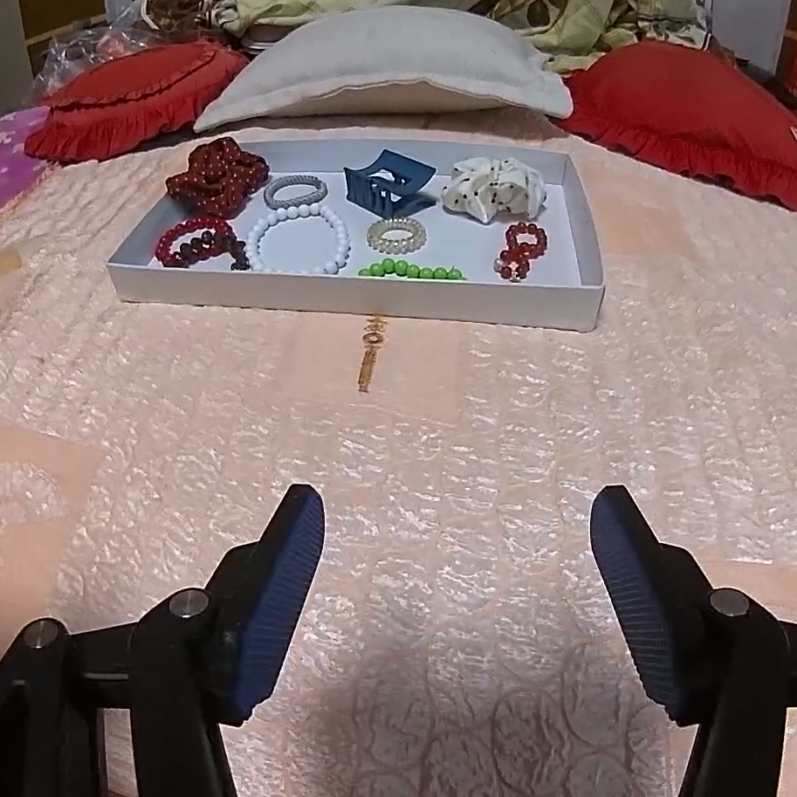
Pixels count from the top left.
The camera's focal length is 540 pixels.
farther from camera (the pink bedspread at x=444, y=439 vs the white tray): white tray
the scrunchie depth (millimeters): 403
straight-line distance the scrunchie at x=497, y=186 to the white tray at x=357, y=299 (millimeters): 155
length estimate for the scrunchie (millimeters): 83
